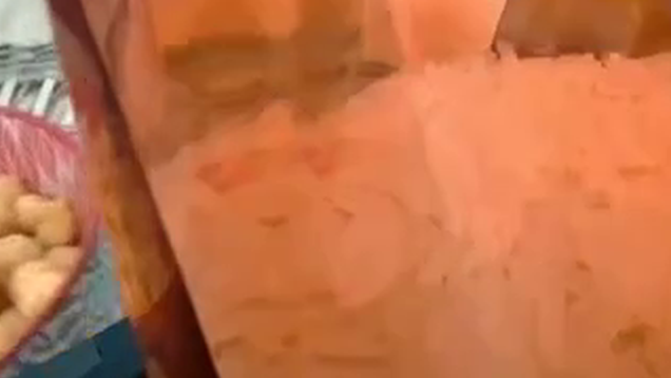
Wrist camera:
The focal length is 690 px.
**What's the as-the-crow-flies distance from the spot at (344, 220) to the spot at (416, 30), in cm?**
That's roughly 1.8cm.

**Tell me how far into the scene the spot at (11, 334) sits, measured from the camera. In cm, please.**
15.1cm or so.

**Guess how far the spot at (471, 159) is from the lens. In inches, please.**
Roughly 2.3in.

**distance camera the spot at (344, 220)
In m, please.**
Approximately 0.061m.

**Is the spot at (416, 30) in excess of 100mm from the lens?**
no

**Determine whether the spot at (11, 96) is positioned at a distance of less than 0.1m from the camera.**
no

